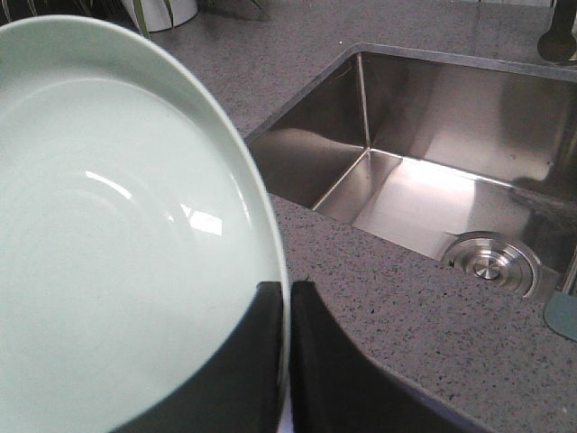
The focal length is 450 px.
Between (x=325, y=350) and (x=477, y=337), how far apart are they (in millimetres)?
295

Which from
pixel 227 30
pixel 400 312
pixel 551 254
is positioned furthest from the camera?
pixel 227 30

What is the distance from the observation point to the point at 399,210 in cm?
72.8

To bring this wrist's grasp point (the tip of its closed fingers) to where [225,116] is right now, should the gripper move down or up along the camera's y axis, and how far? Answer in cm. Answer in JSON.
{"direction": "up", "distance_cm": 5.6}

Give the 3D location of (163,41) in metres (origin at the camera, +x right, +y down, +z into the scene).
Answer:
(-0.246, -0.322, 0.890)

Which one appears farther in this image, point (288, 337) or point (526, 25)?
point (526, 25)

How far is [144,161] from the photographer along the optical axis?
0.155m

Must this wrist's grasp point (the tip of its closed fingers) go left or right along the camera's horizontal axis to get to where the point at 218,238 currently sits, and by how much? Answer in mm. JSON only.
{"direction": "left", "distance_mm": 23}

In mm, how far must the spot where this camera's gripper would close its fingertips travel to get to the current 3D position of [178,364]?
45

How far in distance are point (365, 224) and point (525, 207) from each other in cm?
23.7

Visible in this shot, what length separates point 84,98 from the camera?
0.524 ft

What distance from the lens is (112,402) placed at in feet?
0.461

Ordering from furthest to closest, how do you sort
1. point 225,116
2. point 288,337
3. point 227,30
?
point 227,30 → point 225,116 → point 288,337

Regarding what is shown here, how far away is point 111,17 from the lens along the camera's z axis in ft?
3.484

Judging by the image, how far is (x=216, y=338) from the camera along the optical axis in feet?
0.456

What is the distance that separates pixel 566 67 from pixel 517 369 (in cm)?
43.2

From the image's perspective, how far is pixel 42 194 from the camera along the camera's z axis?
160 mm

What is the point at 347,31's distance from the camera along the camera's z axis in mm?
763

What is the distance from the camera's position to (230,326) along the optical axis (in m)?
0.139

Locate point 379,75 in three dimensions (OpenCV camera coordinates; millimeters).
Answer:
(150, -208, 729)

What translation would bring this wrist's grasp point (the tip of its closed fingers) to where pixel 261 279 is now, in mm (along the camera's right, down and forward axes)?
(-8, -6, 19)

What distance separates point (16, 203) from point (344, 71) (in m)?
0.623

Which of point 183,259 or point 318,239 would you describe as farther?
point 318,239

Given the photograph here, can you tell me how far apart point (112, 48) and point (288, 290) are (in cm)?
9.8

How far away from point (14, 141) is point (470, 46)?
63.8 centimetres

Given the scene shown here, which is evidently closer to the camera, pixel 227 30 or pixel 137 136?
pixel 137 136

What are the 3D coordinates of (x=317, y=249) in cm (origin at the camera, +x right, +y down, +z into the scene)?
(2.9, 4.5, 42.4)
